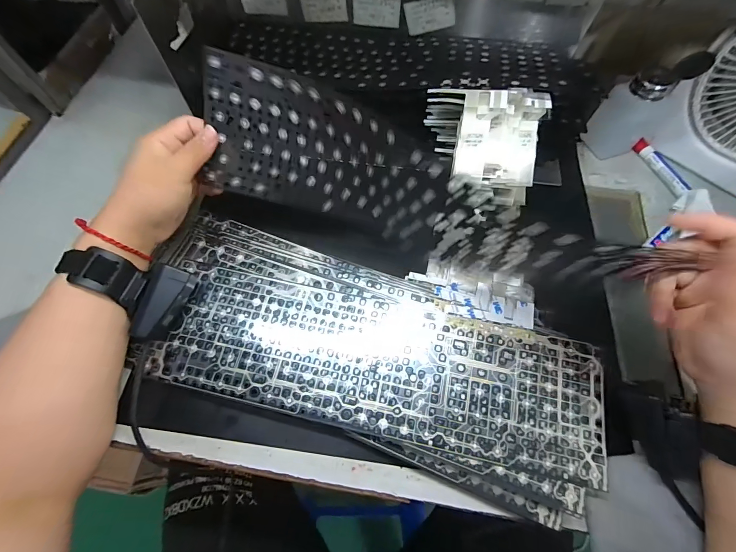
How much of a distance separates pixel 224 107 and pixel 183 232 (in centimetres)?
15.9

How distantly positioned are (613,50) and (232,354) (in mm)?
698

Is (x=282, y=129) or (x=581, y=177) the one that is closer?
(x=282, y=129)

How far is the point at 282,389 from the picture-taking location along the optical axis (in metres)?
0.313

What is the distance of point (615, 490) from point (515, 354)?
0.135 m

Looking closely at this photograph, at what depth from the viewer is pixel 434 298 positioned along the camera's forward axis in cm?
34.9

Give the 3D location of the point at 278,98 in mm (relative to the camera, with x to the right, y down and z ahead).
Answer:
(-82, -162, 315)

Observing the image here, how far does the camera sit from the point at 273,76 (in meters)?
0.308

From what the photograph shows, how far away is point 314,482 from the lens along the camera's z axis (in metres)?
0.302

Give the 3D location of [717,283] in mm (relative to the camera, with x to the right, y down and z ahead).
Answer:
(241, 6, 238)

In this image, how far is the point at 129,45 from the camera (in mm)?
526

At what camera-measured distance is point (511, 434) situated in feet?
0.982

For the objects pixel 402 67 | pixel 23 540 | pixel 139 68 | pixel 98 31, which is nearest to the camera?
pixel 23 540

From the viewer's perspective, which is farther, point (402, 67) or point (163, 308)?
point (402, 67)

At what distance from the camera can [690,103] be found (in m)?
0.423

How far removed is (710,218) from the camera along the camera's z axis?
9.65 inches

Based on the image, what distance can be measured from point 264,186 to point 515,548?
0.587 m

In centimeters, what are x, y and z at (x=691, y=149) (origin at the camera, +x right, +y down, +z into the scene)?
(42.0, -16.3, 44.8)

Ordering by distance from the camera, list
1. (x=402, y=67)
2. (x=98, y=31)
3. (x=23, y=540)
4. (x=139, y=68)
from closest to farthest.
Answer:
(x=23, y=540) → (x=402, y=67) → (x=139, y=68) → (x=98, y=31)

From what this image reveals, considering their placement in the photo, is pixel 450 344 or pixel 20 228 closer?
pixel 450 344

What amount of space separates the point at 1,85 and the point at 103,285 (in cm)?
41.7

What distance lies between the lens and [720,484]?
263 millimetres

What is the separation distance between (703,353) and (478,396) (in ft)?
0.547
